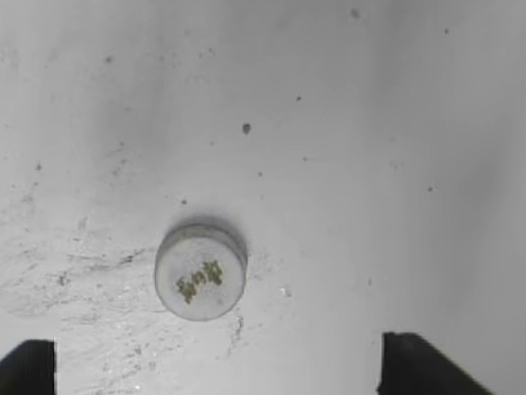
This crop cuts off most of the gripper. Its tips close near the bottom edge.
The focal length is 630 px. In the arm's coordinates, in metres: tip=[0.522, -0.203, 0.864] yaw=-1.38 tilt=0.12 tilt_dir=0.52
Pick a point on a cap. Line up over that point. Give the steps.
Cap: at (199, 270)
Going straight down, the gripper lands at: (227, 253)
Gap right in the image: about -0.009 m
Gap up in the image: about -0.005 m
Image right, in the arm's axes = (cos(yaw), sin(yaw)) = (cos(-1.38), sin(-1.38)) = (0.190, -0.982)
Image up, in the arm's axes = (-sin(yaw), cos(yaw)) = (0.982, 0.190)
Move = gap right * image right + gap up * image up = -0.009 * (0.190, -0.982) + (-0.005) * (0.982, 0.190) = (-0.007, 0.008) m
Goal = tip + move = (0.522, -0.203) + (-0.007, 0.008) = (0.515, -0.195) m
Length of the move = sqrt((-0.007)^2 + 0.008^2) = 0.011 m
Lined up already (within 0.02 m)? 0.011 < 0.02, so yes
